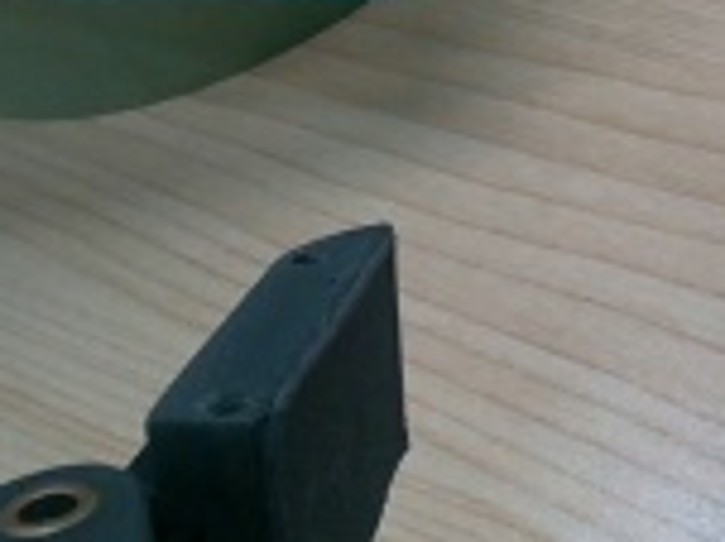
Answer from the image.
**From where this photo was taken, how far away is the point at (266, 256)? Roughly is fine. Write numbers in words.**
eight inches

**Give an estimate of the distance between the point at (36, 280) and the point at (184, 26). Roughly is fine. Write numbers in words.**
two inches

**Calculate the distance from the point at (376, 366) to the point at (607, 112). Roughly is fine. Write numbers in words.**
four inches

**Compare the point at (568, 395) with the point at (184, 26): which one is closer to the camera?**
the point at (568, 395)

**The point at (36, 280) and the point at (607, 112): which of them is farther from the lens?**
the point at (36, 280)

**From the camera's point of view, which is nearer: the point at (415, 419) or the point at (376, 366)?**
the point at (376, 366)

